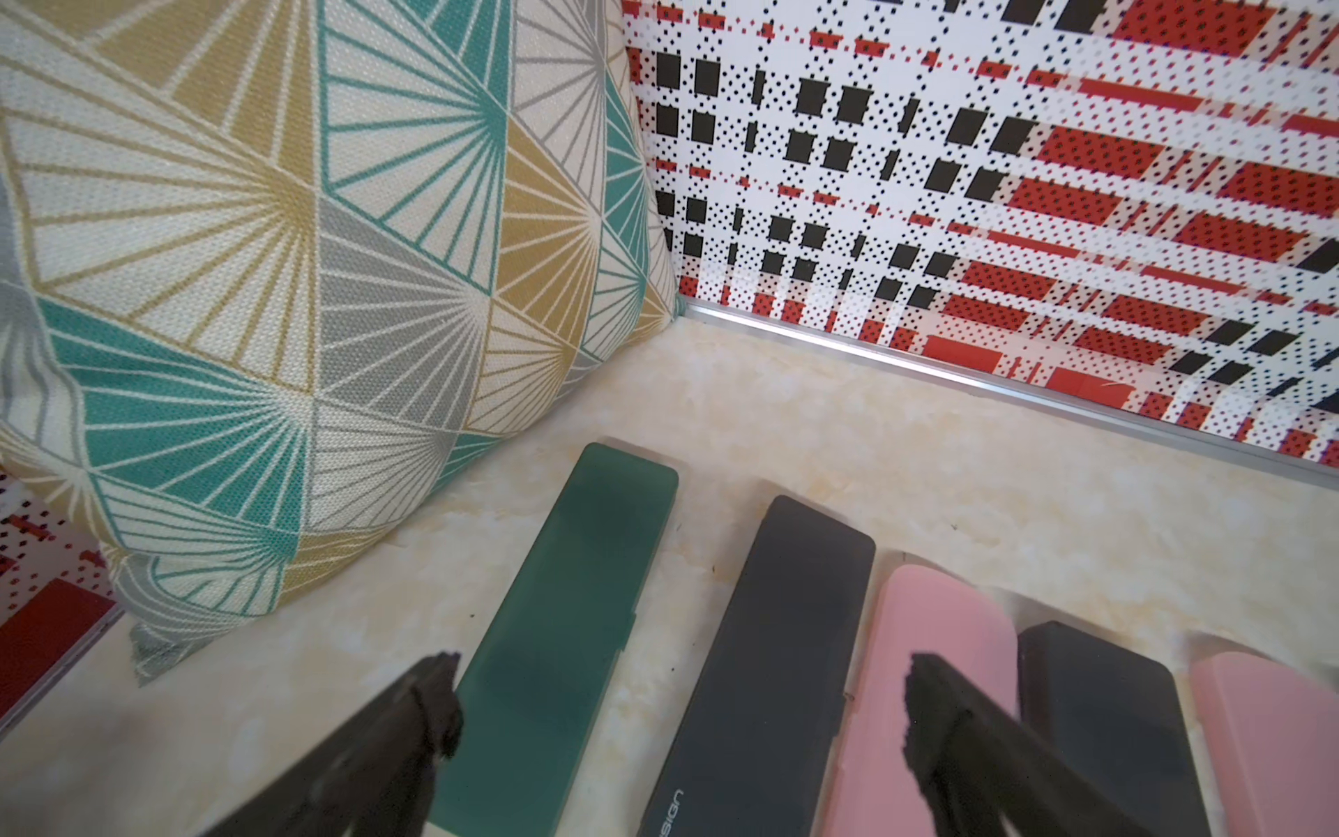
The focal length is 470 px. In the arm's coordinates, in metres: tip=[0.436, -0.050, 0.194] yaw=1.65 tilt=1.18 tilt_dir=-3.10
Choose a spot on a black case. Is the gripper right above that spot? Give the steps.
Black case: at (746, 762)
Where the gripper would land: (644, 777)
Gap right in the image ≈ 0.046 m
Gap up in the image ≈ 0.002 m
Image right, in the arm's axes = (cos(yaw), sin(yaw)) = (cos(1.65), sin(1.65)) = (-0.079, 0.997)
Image up, in the arm's axes = (-sin(yaw), cos(yaw)) = (-0.997, -0.079)
Move = gap right * image right + gap up * image up = 0.046 * (-0.079, 0.997) + 0.002 * (-0.997, -0.079) = (-0.006, 0.046) m
New position = tip + move = (0.436, -0.050) + (-0.006, 0.046) = (0.430, -0.004) m
Length of the move = sqrt((-0.006)^2 + 0.046^2) = 0.046 m
Lined up (within 0.02 m)? 0.046 >= 0.02, so no
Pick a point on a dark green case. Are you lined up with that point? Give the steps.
Dark green case: at (541, 667)
Where the gripper would land: (644, 777)
Gap right in the image ≈ -0.055 m
Gap up in the image ≈ 0.040 m
Image right, in the arm's axes = (cos(yaw), sin(yaw)) = (cos(1.65), sin(1.65)) = (-0.079, 0.997)
Image up, in the arm's axes = (-sin(yaw), cos(yaw)) = (-0.997, -0.079)
Move = gap right * image right + gap up * image up = -0.055 * (-0.079, 0.997) + 0.040 * (-0.997, -0.079) = (-0.036, -0.058) m
New position = tip + move = (0.436, -0.050) + (-0.036, -0.058) = (0.400, -0.108) m
Length of the move = sqrt((-0.036)^2 + (-0.058)^2) = 0.068 m
Lined up (within 0.02 m)? 0.068 >= 0.02, so no
